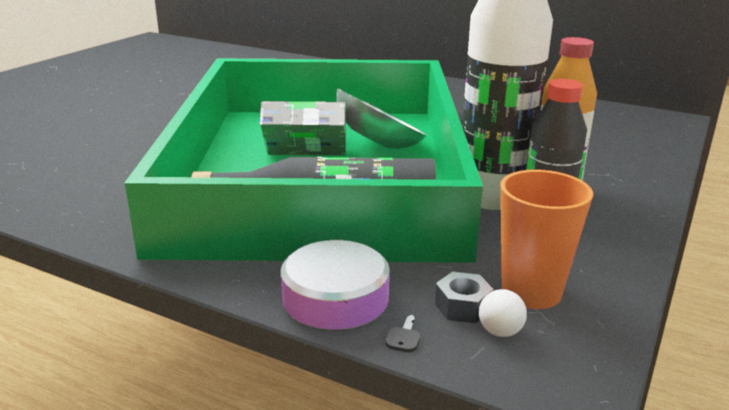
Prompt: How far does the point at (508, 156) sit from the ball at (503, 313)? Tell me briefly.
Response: About 22.3 cm.

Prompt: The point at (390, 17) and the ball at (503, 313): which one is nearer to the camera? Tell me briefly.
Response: Going with the ball at (503, 313).

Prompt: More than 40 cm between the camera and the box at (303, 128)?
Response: yes

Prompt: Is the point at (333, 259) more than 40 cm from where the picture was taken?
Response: yes

